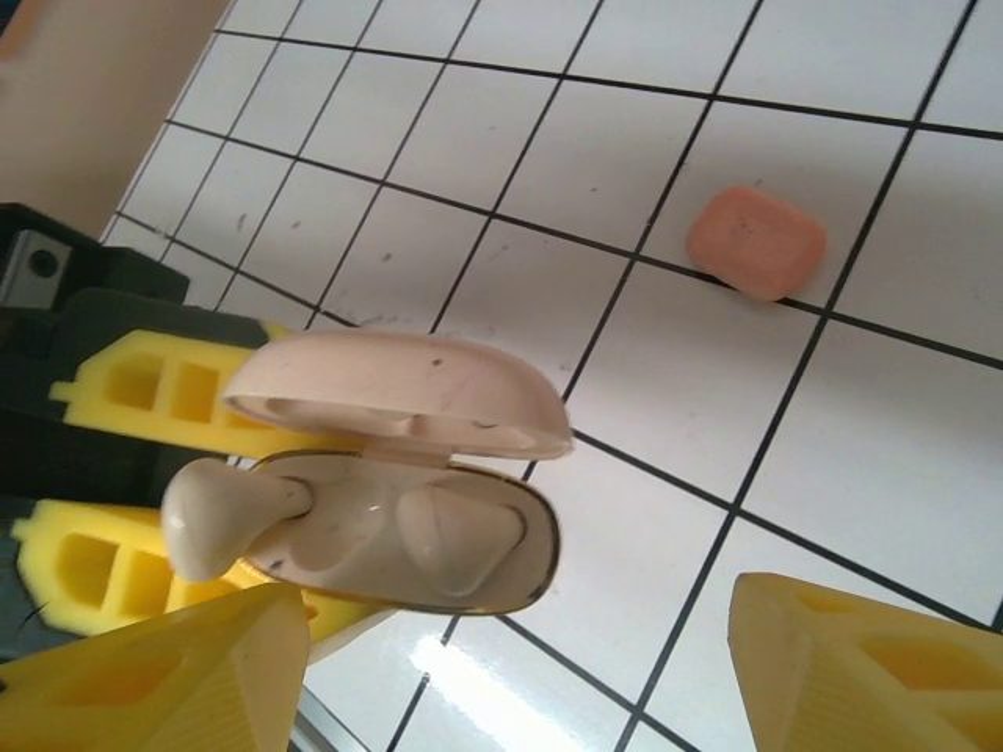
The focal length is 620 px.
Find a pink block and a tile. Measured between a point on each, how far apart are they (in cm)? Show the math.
Pink block: at (749, 238), depth ≈ 28.9 cm
Tile: at (593, 173), depth ≈ 36.0 cm
Gap in the image plane ≈ 8.3 cm
Depth gap = 36.0 - 28.9 = 7.1 cm
Straight-line distance = sqrt(gap in the image plane^2 + depth gap^2) = sqrt(8.3^2 + 7.1^2) = 10.9 cm
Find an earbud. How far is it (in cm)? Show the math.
Position in the image: (458, 536)
Edges: (410, 492), (496, 568)
Size in the image = sqrt((496 - 410)^2 + (568 - 492)^2) = 115 px
True size ≈ 1.7 cm
Distance from the camera = focal length * true size / size in the image = 620 * 1.7 / 115 = 9.2 cm
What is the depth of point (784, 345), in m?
0.29
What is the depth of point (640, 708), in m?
0.27
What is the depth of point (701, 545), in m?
0.28
